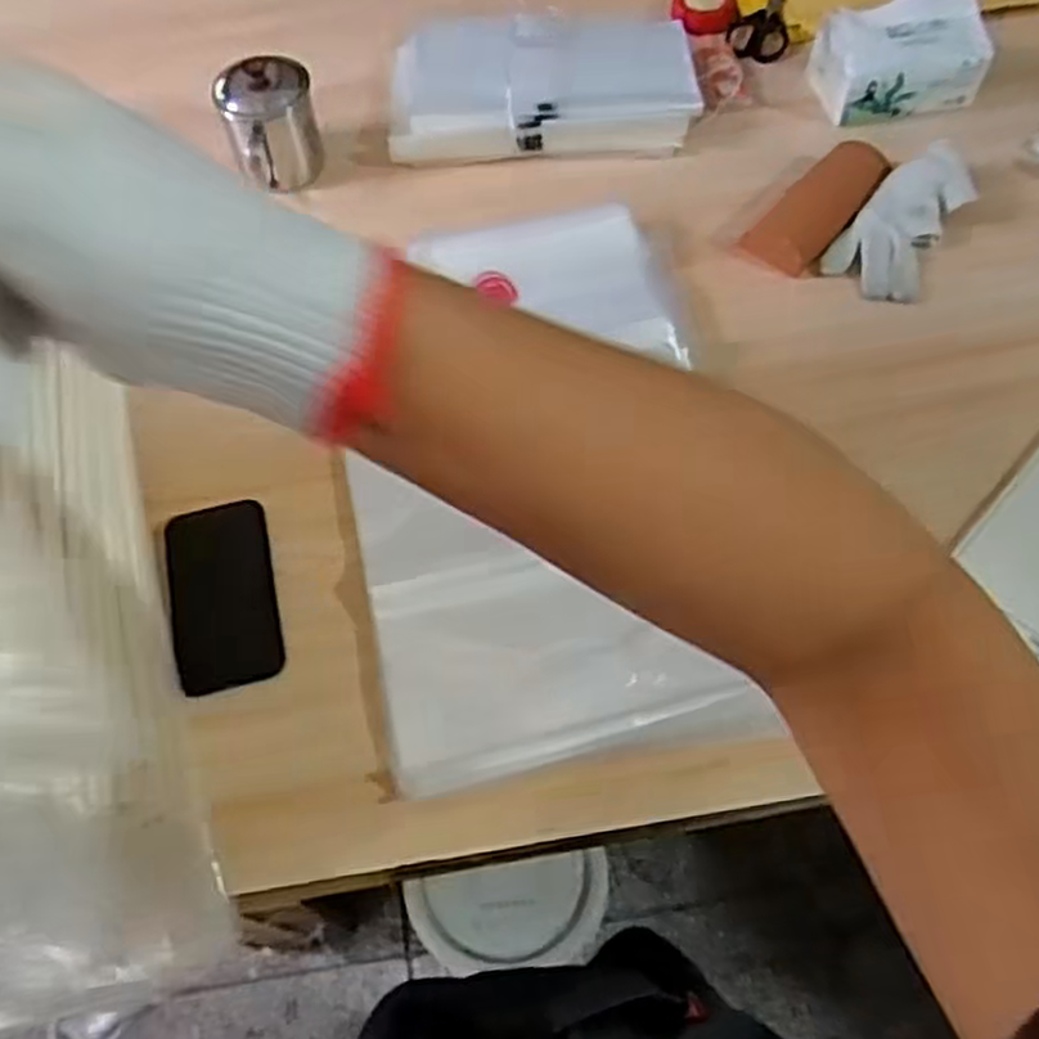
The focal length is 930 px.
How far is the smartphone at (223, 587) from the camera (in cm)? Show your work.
Opposite edges: (207, 508), (233, 689)
Real size across the line of sight ≈ 13.9 cm
Apparent size = √((233 − 207)² + (689 − 508)²) = 183 px
Distance from the camera = focal length × real size ÷ apparent size = 930 × 13.9 ÷ 183 = 70.6 cm
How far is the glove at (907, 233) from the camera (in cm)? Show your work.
Opposite edges: (965, 163), (860, 294)
Real size across the line of sight ≈ 15.3 cm
Apparent size = √((965 − 860)² + (294 − 163)²) = 168 px
Distance from the camera = focal length × real size ÷ apparent size = 930 × 15.3 ÷ 168 = 84.7 cm
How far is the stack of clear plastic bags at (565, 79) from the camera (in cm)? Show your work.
Opposite edges: (390, 93), (698, 79)
Real size across the line of sight ≈ 30.7 cm
Apparent size = √((698 − 390)² + (93 − 79)²) = 308 px
Distance from the camera = focal length × real size ÷ apparent size = 930 × 30.7 ÷ 308 = 92.7 cm
